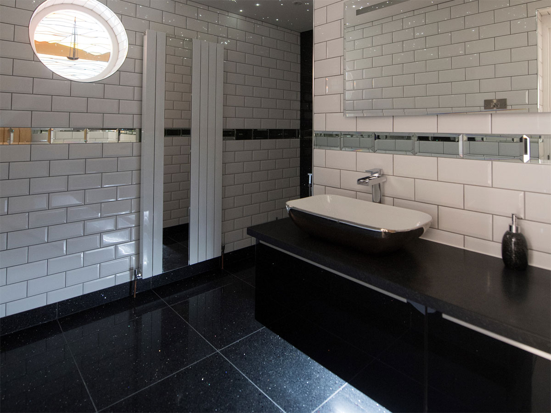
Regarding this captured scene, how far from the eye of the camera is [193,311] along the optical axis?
268 cm

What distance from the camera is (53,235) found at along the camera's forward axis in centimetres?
245

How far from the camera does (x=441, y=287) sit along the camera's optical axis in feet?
3.98

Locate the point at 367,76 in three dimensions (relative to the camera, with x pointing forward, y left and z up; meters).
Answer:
(1.97, -0.55, 0.77)

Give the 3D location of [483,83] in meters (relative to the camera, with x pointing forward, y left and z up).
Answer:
(1.50, -0.94, 0.56)

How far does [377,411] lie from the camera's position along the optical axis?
1.66 meters

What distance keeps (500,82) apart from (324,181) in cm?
113

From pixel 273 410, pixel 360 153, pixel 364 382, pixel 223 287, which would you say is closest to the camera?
pixel 364 382

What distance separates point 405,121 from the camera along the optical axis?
1825mm

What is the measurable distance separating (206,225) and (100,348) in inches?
55.3

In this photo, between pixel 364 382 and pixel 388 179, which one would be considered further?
pixel 388 179

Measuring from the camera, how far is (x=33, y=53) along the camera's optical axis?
2.27 metres

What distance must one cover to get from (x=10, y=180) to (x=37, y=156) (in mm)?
228

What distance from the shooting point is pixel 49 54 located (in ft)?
8.15

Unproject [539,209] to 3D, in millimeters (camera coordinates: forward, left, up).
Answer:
(1372, -1092, -12)

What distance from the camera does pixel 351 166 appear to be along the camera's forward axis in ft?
6.96

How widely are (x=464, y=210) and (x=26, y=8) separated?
297 centimetres

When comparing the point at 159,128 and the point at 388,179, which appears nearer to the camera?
the point at 388,179

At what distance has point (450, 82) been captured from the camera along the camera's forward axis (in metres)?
1.61

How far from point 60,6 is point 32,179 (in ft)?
4.27

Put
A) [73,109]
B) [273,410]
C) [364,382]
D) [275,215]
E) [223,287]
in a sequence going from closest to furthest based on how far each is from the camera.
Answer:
[364,382] < [273,410] < [73,109] < [223,287] < [275,215]

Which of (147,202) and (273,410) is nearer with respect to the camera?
(273,410)

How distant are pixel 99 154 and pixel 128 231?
675 mm
